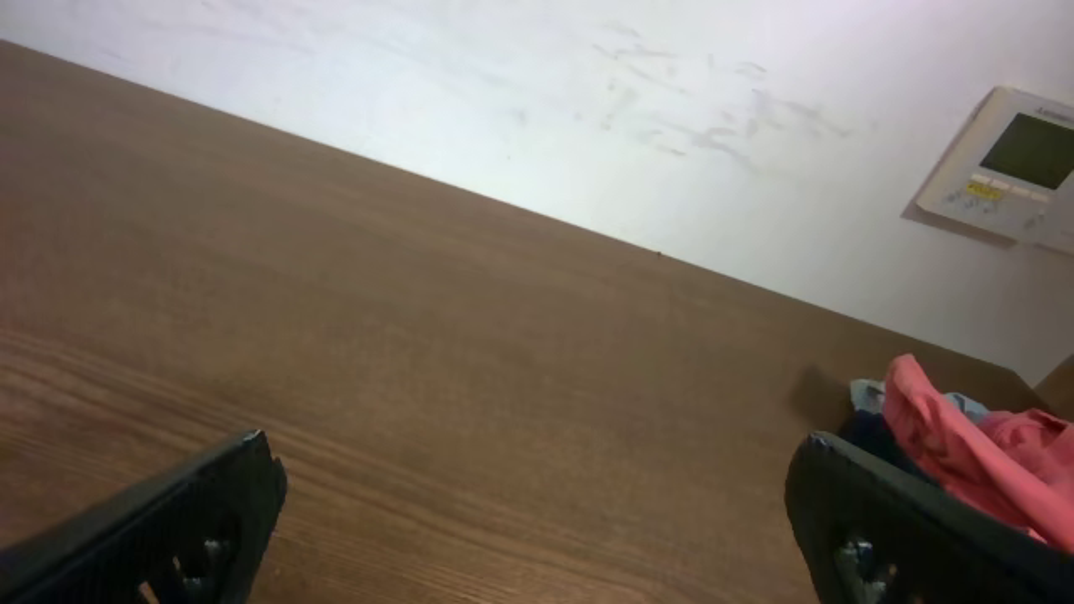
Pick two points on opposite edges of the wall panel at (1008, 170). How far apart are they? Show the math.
True span: about 14.4 cm
Edges: (987, 239), (1033, 95)
Span in the image = sqrt((1033 - 987)^2 + (239 - 95)^2) = 151 px
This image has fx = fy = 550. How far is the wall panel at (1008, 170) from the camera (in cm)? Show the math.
Distance = focal length * true span / span in the image = 550 * 14.4 / 151 = 52.5 cm
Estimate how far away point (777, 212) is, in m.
0.59
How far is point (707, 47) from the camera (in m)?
0.52
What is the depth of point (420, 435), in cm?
31.5
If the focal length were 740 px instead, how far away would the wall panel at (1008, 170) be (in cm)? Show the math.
Distance = focal length * true span / span in the image = 740 * 14.4 / 151 = 70.6 cm
